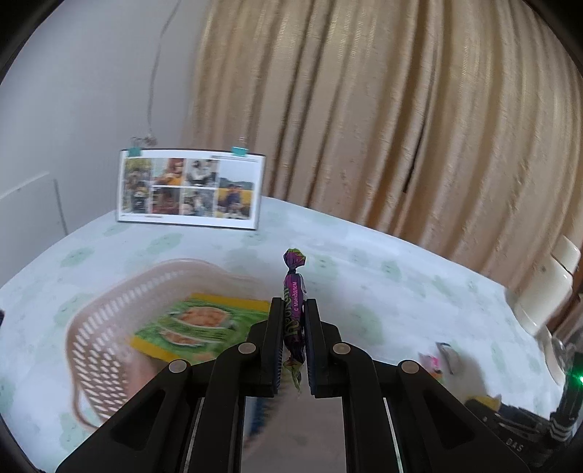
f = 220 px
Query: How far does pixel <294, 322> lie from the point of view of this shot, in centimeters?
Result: Depth: 10.3 cm.
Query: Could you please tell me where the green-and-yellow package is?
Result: It is inside the white basket.
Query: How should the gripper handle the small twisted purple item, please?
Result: It should hold the item gently but securely so that it is neither crushed nor dropped.
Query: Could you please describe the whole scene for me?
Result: A black gripper is holding a small, dark purple item with twisted ends above a pale tabletop. A white basket with colourful packaging inside stands on the left, and a white card with printed pictures is behind it. Beige curtains hang in the background.
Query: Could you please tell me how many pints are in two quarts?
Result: Four pints.
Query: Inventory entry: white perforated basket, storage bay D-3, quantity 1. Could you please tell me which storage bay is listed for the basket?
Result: The basket is listed in storage bay D-3.
